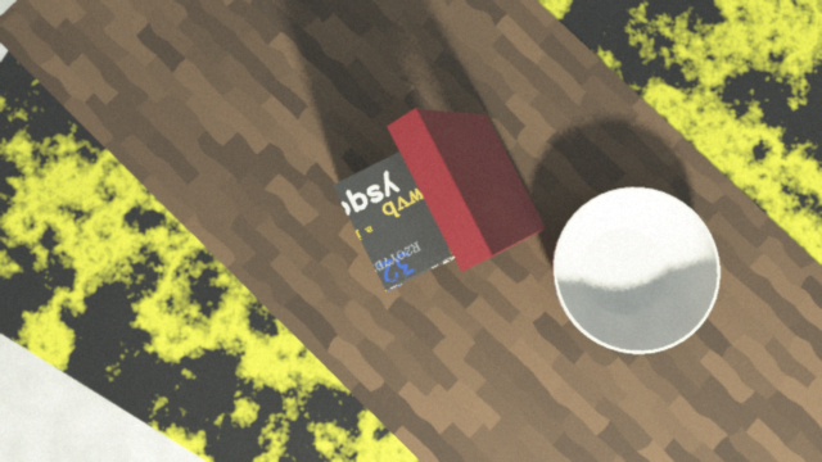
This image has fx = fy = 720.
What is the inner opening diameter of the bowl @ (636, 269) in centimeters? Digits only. 11
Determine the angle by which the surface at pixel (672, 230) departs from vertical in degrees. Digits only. 54
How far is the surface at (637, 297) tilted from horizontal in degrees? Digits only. 0
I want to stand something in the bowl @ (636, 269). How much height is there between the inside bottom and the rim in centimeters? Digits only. 3
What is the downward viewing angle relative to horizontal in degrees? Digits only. 85
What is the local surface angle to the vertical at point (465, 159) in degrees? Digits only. 26
